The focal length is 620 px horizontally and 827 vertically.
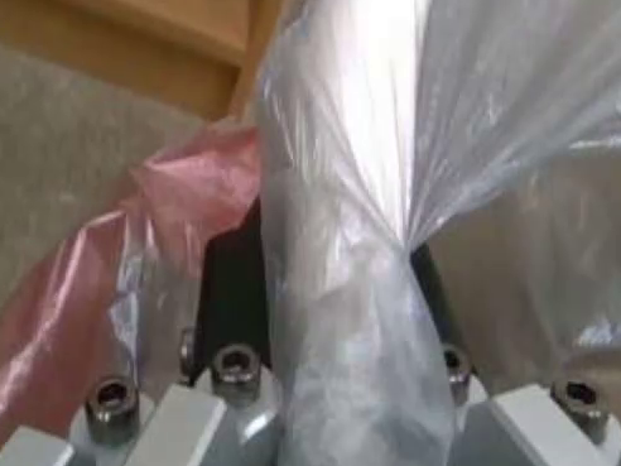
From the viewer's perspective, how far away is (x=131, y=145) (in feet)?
1.410

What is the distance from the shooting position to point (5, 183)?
377mm

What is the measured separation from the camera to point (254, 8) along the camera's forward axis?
1.403 feet

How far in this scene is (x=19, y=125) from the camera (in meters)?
0.397

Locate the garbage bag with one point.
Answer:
(526, 46)

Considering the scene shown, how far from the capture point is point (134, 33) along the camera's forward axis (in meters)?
0.416

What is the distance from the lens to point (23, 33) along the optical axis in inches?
16.15

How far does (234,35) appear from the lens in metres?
0.421
